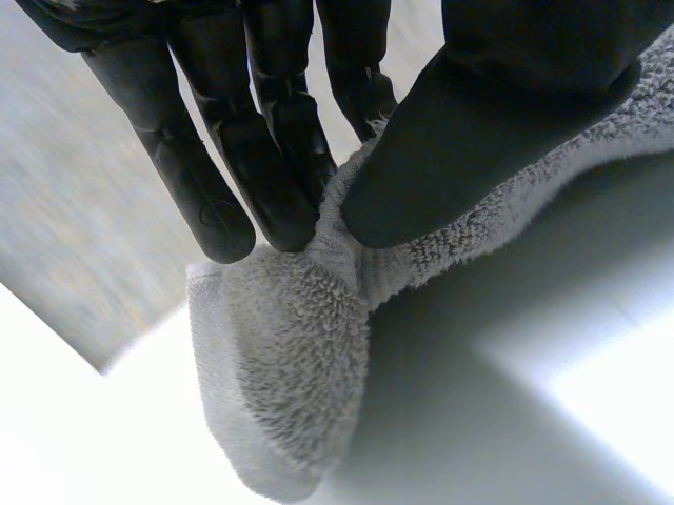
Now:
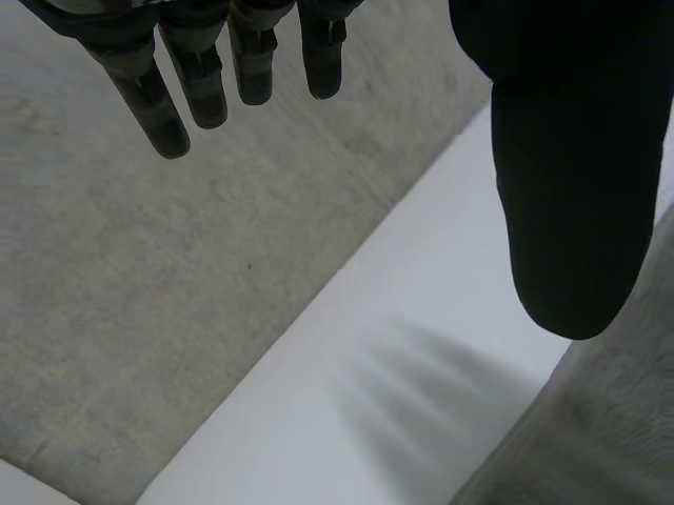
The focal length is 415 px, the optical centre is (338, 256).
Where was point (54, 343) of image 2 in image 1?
[67, 203]
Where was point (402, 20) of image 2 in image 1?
out of view
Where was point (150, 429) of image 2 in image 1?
[138, 299]
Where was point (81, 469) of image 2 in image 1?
[75, 318]
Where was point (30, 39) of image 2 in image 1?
out of view
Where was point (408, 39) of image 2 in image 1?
out of view
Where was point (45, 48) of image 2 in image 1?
out of view
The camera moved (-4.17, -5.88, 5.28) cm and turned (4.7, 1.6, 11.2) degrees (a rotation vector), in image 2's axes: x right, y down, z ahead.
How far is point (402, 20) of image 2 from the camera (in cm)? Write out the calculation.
Match in image 1: out of view, so can't triangulate
Depth by eye ≈ 61.0 cm
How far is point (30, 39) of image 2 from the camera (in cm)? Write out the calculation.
Match in image 1: out of view, so can't triangulate
Depth by eye ≈ 46.6 cm
